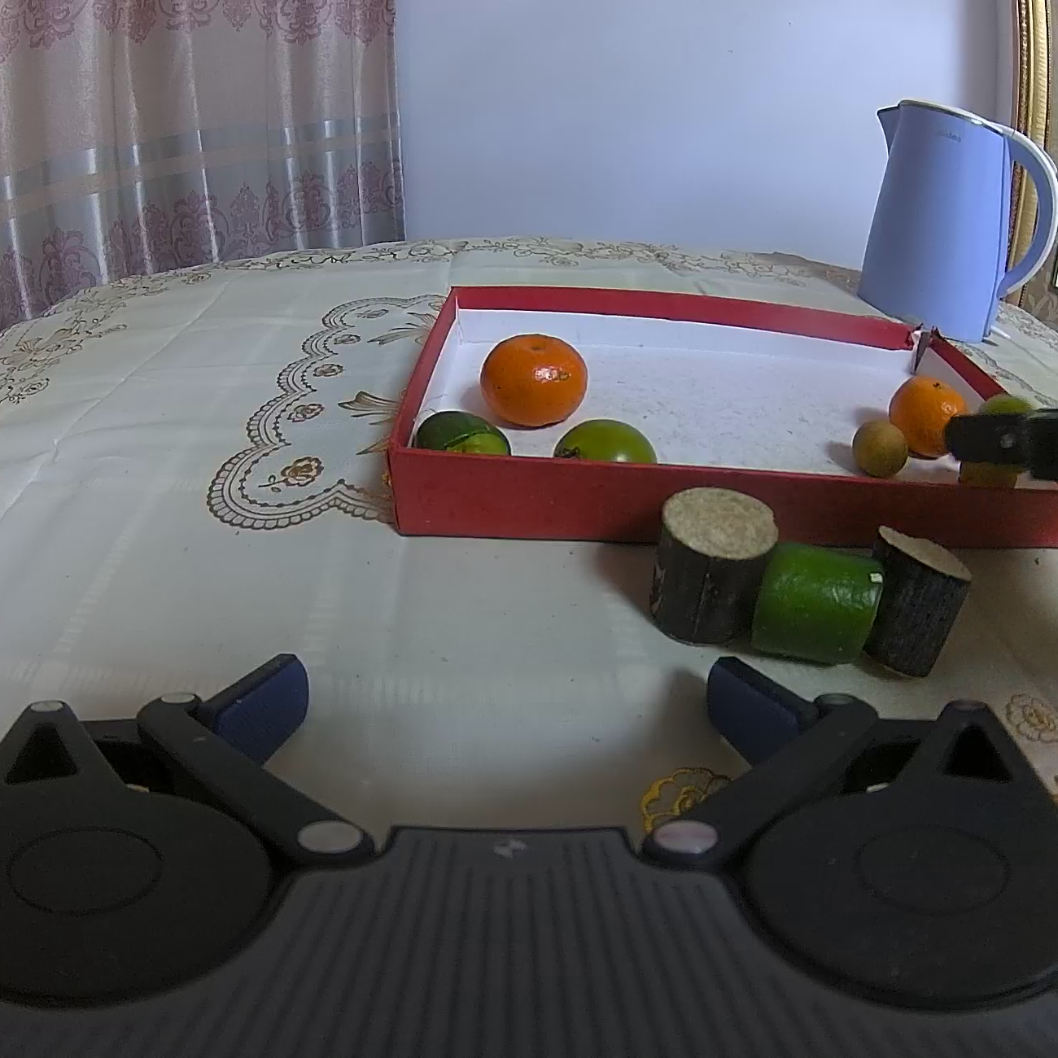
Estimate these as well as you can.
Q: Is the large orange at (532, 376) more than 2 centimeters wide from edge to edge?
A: yes
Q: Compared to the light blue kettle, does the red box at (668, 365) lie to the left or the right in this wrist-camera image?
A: left
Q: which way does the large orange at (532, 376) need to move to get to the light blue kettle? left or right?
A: right
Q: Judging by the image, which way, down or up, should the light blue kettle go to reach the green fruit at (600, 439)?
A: down
